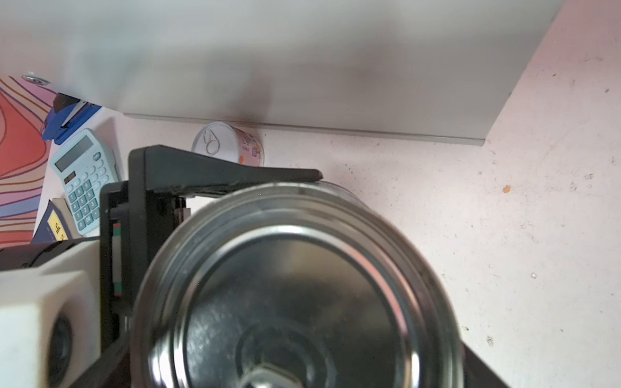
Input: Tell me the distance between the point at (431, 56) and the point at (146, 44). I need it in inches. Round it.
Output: Roughly 7 inches in a straight line.
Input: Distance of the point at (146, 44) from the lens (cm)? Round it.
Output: Approximately 20 centimeters.
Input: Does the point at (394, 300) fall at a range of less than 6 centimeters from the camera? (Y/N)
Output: N
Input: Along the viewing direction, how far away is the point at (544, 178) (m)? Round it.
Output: Depth: 0.32 meters.
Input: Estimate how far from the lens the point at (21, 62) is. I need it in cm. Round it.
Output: 28 centimeters or so.
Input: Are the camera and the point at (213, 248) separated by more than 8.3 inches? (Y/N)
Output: N
